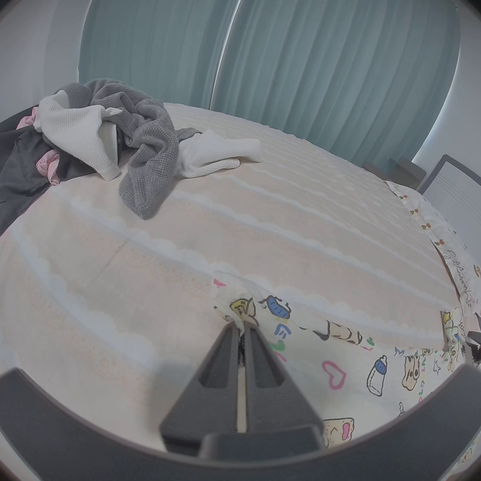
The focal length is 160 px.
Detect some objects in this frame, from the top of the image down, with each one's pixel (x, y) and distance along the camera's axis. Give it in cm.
- gray knit clothing: [145, 124], 16.8 cm
- white knit clothing: [207, 152], 23.4 cm

